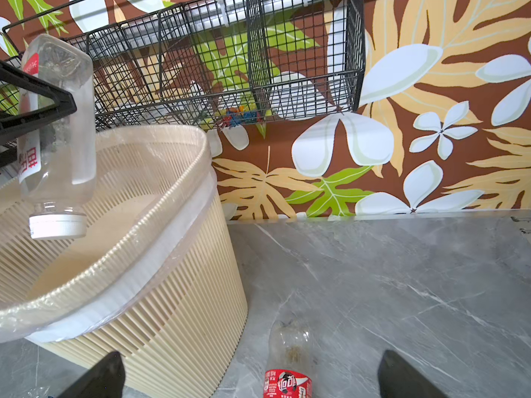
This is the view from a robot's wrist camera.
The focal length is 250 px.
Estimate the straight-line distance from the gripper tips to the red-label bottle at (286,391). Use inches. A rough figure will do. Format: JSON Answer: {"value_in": 10}
